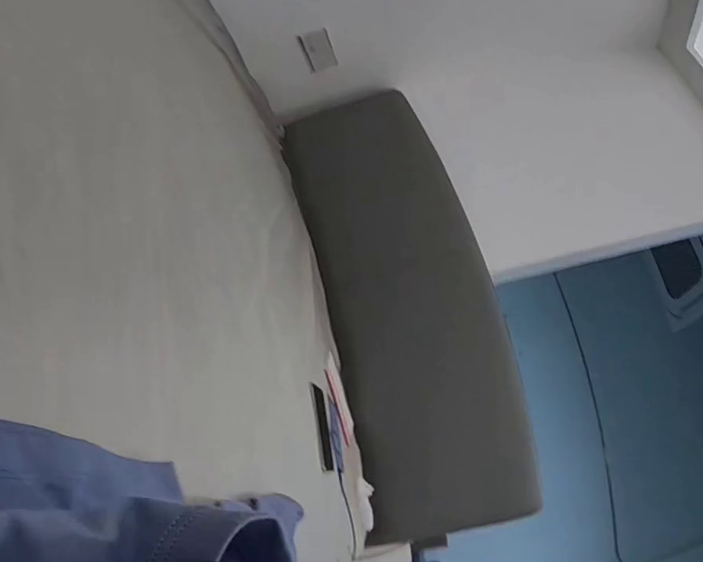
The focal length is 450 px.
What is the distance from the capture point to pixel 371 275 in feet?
4.412

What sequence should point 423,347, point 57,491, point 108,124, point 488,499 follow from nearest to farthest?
point 57,491 < point 108,124 < point 488,499 < point 423,347

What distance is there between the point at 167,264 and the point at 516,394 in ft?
3.460

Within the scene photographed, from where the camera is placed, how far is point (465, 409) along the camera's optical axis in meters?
1.148

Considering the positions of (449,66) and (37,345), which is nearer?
(37,345)

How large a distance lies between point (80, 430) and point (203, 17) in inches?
40.71

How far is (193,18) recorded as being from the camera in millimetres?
802

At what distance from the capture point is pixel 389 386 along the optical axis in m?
1.205

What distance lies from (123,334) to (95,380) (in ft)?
0.144

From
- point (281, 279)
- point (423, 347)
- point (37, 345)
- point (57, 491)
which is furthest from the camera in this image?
point (423, 347)

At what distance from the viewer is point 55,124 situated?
22.6cm

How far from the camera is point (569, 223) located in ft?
4.641

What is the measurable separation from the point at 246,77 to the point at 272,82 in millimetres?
335

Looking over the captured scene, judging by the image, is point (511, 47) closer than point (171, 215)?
No

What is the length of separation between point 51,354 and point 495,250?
4.534 feet

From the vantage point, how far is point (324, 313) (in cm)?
122.6

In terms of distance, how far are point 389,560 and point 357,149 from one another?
128.9 centimetres

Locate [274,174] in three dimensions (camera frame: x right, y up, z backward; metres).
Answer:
(-0.179, 0.267, -1.098)

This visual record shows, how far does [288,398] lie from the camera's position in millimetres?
598

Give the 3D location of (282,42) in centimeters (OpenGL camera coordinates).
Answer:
(-17.0, 80.7, -138.8)

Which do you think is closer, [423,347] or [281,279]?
[281,279]

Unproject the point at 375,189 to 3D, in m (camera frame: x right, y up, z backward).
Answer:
(0.086, 0.294, -1.463)

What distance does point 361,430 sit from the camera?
116.8 cm
